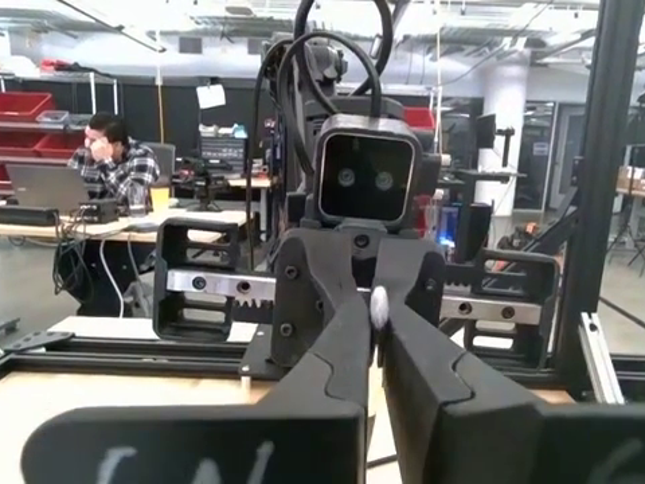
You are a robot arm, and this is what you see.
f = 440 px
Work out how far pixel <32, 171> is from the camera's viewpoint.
It's 2062 mm away.

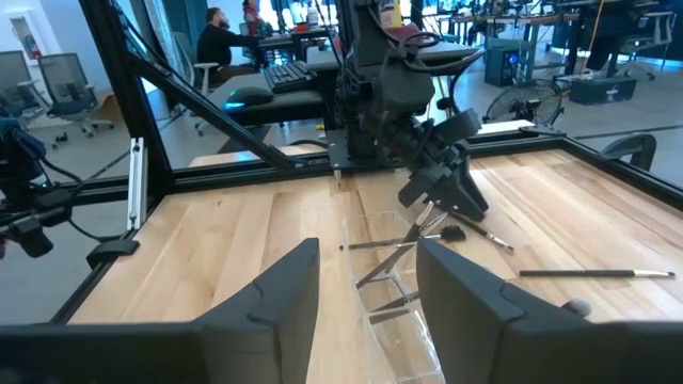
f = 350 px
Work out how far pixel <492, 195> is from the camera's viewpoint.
It's 504 mm away.

